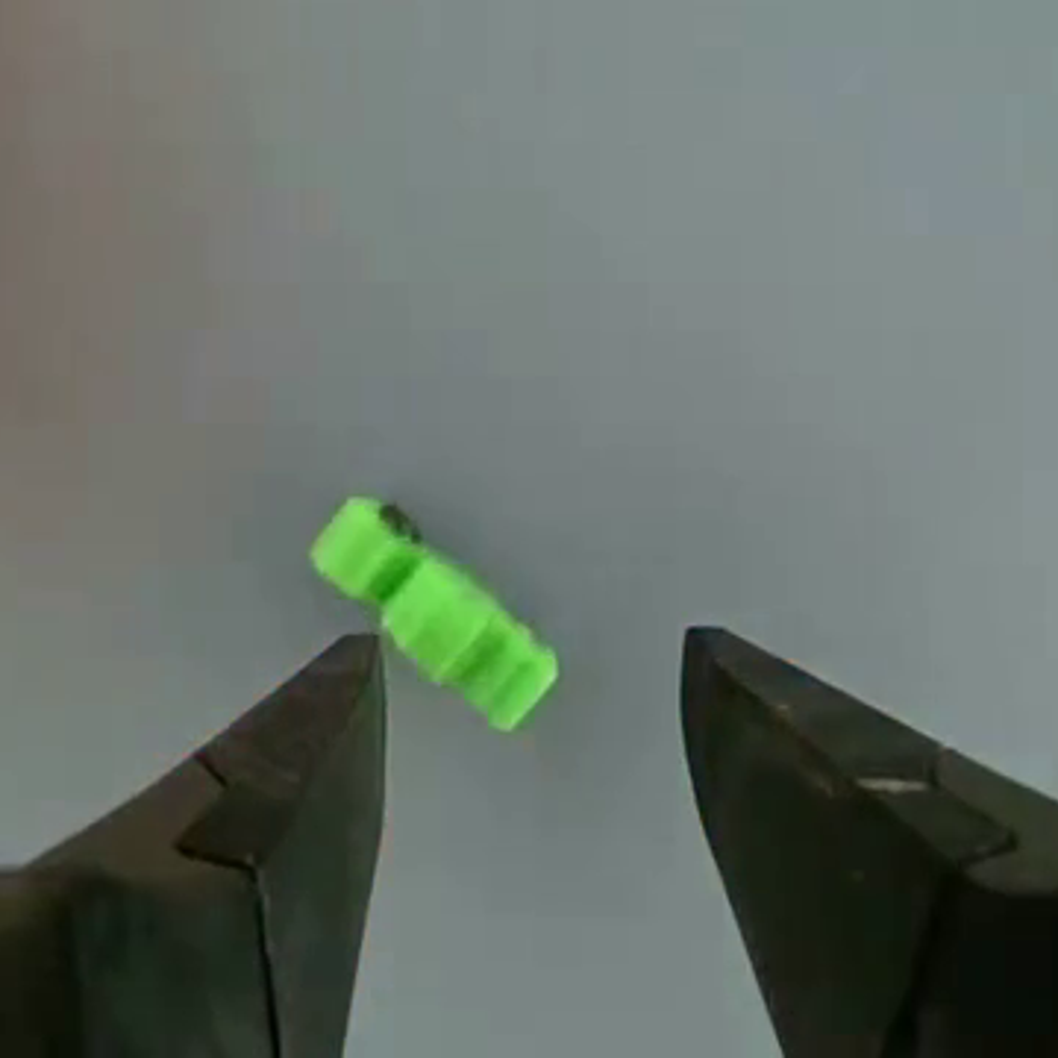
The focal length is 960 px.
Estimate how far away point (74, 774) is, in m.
0.136
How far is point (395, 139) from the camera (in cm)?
12.3
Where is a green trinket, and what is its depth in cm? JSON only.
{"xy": [433, 615], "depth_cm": 11.8}
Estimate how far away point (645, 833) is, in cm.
13.8
